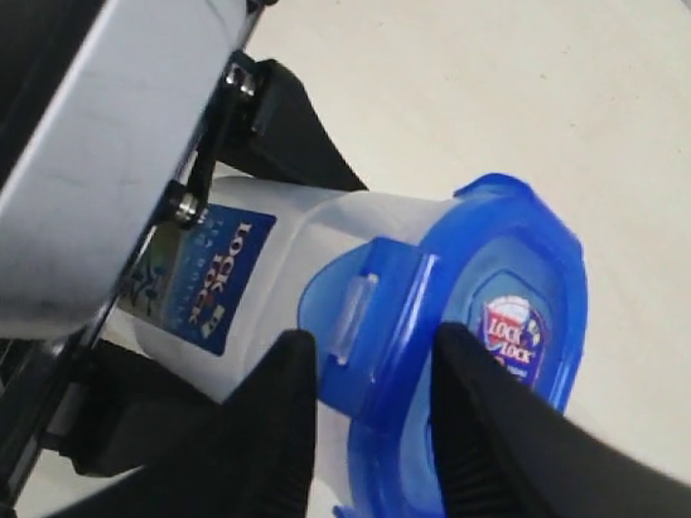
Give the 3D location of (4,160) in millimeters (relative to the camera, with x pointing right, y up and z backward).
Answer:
(-46, 13, -84)

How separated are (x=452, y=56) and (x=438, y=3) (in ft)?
0.089

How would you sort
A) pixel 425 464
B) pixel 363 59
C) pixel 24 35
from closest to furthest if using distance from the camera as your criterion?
pixel 24 35 < pixel 425 464 < pixel 363 59

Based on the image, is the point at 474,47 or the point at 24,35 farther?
the point at 474,47

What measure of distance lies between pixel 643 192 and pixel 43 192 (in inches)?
12.66

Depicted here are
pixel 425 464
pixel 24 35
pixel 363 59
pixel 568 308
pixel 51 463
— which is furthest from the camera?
pixel 363 59

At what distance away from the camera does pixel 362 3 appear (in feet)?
0.962

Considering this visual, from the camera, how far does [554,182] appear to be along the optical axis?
320 millimetres

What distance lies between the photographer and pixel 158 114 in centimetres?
10.2

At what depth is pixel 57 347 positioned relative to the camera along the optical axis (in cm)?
12.0

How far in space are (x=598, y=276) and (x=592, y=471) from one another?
278mm

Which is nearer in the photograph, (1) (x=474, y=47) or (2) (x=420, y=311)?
(2) (x=420, y=311)

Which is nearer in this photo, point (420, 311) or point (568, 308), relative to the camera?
point (420, 311)

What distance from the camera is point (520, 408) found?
84mm

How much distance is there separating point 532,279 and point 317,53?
188mm

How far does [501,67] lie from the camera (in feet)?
1.028

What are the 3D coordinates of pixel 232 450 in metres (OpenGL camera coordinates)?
(-0.013, -0.022, -0.074)

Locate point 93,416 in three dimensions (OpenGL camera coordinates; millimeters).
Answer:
(-51, -32, -129)

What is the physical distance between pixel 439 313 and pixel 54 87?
0.232ft

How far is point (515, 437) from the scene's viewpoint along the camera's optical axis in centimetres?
7.6

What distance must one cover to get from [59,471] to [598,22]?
1.101ft

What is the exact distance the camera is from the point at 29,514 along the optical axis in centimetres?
24.6

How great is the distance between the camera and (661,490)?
2.47 inches
